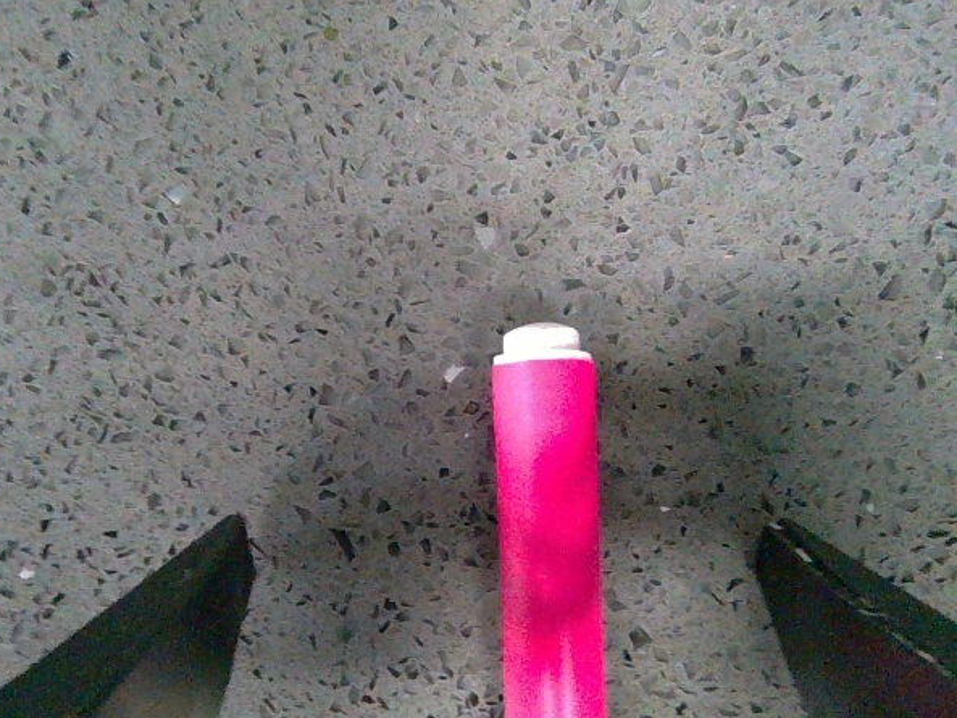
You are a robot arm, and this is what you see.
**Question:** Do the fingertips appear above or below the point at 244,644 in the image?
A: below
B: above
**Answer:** B

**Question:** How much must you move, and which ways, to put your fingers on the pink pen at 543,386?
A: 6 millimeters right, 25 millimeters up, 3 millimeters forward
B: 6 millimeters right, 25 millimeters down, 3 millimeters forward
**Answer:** A

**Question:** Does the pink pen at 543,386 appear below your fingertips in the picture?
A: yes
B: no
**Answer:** B

